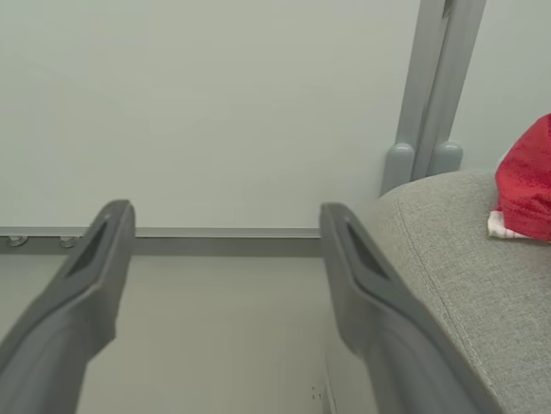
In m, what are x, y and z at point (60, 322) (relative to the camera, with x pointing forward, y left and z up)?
(0.075, 0.036, -0.020)

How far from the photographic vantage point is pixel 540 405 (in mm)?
259

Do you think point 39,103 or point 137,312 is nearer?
point 39,103

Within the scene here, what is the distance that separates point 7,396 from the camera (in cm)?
6.2

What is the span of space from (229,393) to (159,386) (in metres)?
0.093

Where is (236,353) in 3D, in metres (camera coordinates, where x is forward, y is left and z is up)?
(0.672, 0.056, -0.208)

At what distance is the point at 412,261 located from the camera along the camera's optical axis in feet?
1.209

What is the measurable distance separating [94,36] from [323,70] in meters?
0.315

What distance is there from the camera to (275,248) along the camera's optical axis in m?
0.864

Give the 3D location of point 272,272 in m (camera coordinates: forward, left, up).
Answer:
(0.813, 0.006, -0.111)

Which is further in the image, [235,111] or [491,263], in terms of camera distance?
[235,111]

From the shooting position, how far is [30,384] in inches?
2.53

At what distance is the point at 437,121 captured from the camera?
27.30 inches

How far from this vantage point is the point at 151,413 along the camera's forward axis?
0.592m

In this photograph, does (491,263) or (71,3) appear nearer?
(491,263)

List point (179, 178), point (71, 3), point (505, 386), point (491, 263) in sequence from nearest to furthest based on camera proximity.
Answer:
point (505, 386) < point (491, 263) < point (71, 3) < point (179, 178)

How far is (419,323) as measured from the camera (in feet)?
0.256

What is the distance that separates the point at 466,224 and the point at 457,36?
1.181 feet

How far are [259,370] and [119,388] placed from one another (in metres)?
0.191

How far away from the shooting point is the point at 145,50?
60.2 cm

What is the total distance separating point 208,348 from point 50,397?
0.639 meters

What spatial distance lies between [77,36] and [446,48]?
494 millimetres

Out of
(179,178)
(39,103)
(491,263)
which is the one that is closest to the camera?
(491,263)
